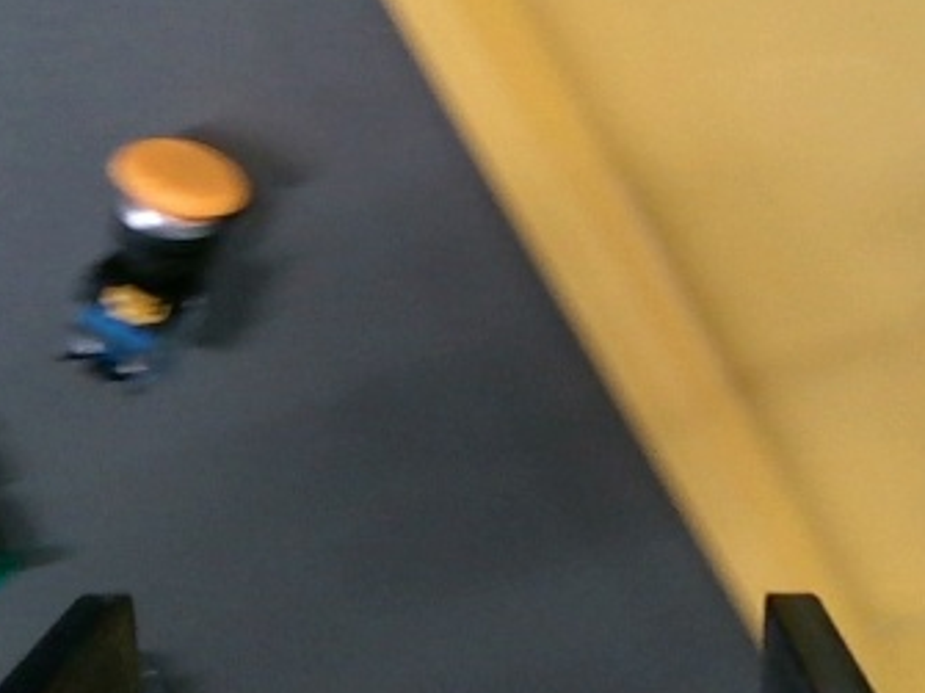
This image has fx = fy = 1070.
Input: What does the orange-yellow-capped button at (175,175) measure lengthwise?
Output: 4 cm
